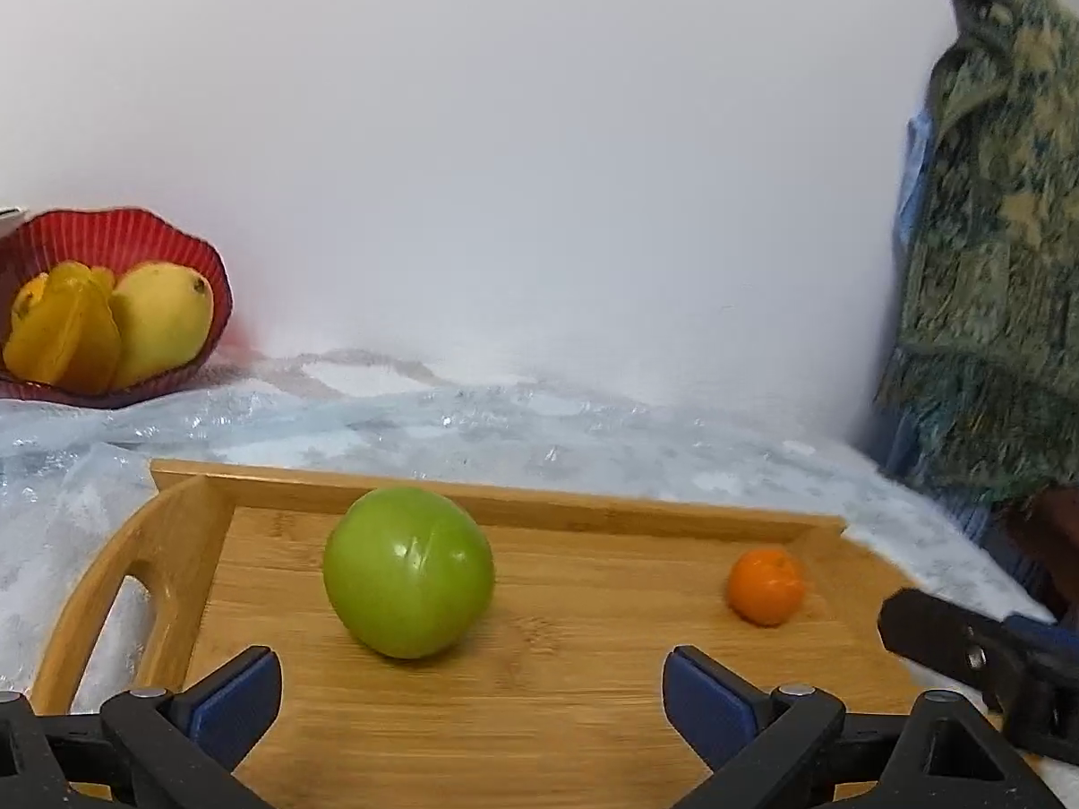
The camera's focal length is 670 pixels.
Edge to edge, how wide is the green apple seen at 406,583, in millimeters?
It's about 60 mm across.
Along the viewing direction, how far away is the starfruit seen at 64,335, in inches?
It's about 14.1 in away.
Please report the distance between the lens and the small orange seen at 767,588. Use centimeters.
28.2 cm from the camera.
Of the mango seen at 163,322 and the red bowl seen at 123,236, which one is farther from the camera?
That would be the red bowl.
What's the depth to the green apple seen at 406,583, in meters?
Approximately 0.215 m.
